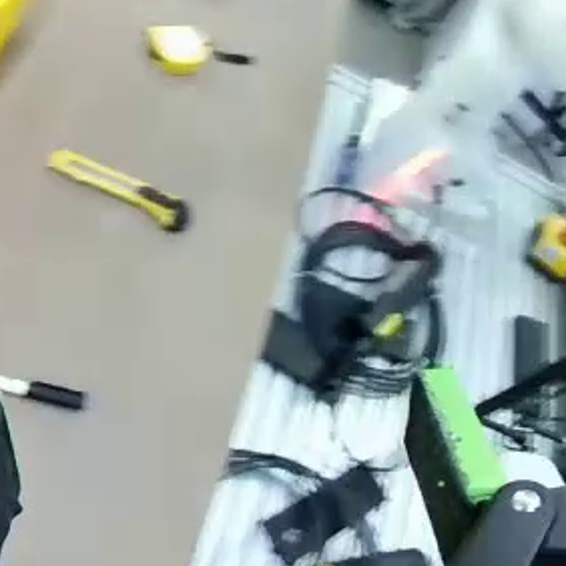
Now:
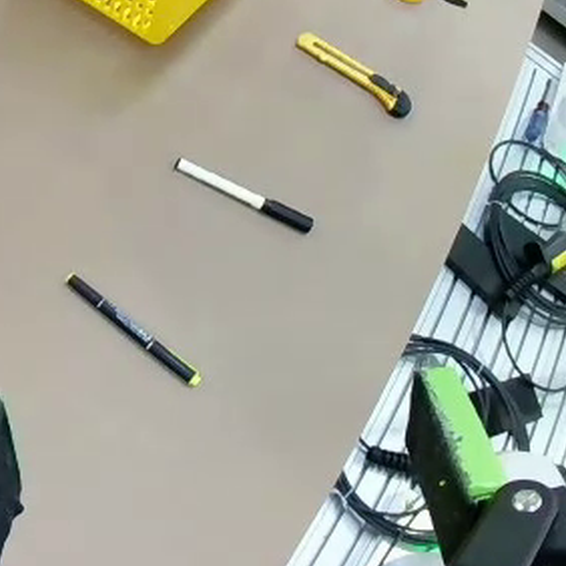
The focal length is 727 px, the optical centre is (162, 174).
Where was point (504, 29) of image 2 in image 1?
[296, 81]
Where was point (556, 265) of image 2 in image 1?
[385, 333]
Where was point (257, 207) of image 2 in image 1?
[20, 394]
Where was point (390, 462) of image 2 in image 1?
out of view
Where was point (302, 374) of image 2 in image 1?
out of view
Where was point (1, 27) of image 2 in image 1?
out of view
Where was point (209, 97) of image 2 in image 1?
out of view
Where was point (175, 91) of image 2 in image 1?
out of view
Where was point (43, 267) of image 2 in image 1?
out of view
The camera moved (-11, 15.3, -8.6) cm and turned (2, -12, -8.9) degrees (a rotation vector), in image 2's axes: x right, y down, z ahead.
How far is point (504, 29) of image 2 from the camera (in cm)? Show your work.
In image 1: (296, 81)
Lens distortion: too large to triangulate
Depth ≈ 89.8 cm
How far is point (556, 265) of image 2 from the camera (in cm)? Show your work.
In image 1: (385, 333)
Lens distortion: too large to triangulate
Depth ≈ 83.6 cm
